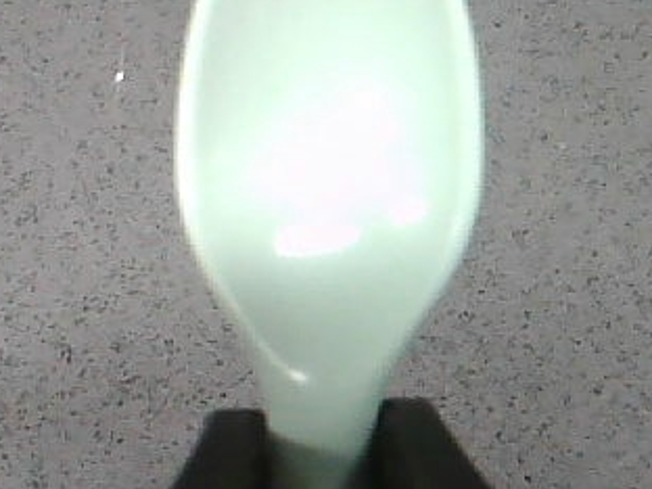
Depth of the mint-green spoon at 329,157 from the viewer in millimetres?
127 mm.
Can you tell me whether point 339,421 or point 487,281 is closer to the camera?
Point 339,421.
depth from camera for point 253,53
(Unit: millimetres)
128 mm.
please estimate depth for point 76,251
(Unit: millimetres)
431 mm.
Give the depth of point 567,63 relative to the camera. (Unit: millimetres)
476 mm.
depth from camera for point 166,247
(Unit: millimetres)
433 mm.
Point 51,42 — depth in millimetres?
469 mm.
